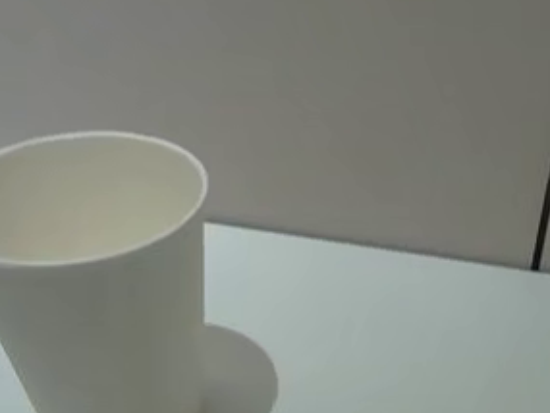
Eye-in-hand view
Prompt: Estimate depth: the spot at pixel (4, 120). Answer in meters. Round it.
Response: Depth: 0.47 meters.

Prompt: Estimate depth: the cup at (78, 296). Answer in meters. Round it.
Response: Depth: 0.25 meters.

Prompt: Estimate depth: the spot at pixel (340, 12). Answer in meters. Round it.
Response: Depth: 0.36 meters.

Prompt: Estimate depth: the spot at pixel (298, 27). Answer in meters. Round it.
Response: Depth: 0.37 meters.

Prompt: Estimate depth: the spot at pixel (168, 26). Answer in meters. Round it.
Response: Depth: 0.40 meters.

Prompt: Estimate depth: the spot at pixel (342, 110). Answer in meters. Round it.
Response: Depth: 0.39 meters.

